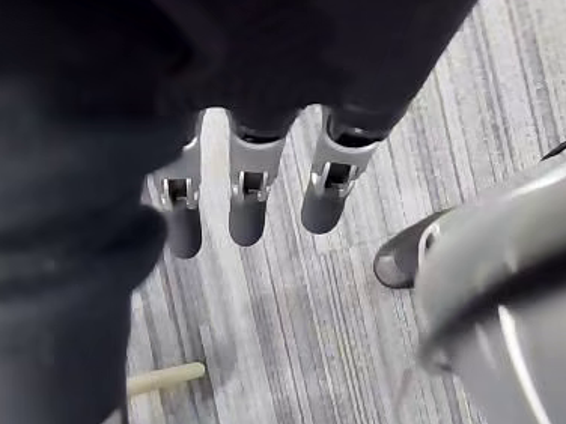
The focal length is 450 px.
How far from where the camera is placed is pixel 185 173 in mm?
126

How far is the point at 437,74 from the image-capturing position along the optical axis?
599 millimetres

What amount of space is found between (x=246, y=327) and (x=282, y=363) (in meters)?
0.078

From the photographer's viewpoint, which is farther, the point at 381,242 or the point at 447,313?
the point at 381,242

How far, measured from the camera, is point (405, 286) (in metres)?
0.581

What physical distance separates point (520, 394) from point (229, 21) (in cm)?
16.0

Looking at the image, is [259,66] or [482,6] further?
[482,6]

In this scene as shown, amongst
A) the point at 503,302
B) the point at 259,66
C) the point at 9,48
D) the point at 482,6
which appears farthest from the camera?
the point at 482,6

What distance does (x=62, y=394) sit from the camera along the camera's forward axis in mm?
54

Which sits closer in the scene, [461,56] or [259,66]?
[259,66]

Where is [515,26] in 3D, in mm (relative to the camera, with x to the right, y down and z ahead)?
(258, -204, 573)

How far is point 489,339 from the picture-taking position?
0.138 m

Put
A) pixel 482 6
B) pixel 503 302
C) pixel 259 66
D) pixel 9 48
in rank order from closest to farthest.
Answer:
pixel 9 48 → pixel 259 66 → pixel 503 302 → pixel 482 6

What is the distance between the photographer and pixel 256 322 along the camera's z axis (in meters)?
0.669

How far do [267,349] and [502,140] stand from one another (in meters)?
0.404

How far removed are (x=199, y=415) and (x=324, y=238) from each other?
14.01 inches

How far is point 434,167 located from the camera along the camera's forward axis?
59.3 centimetres

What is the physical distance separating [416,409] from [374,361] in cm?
7.8

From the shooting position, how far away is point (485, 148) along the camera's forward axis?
572 millimetres

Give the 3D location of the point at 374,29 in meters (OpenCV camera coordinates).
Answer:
(0.012, -0.024, 0.067)

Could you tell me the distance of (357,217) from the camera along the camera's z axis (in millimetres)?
626

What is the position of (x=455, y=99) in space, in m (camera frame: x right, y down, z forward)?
(0.202, -0.129, 0.590)

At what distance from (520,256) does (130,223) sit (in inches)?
3.84
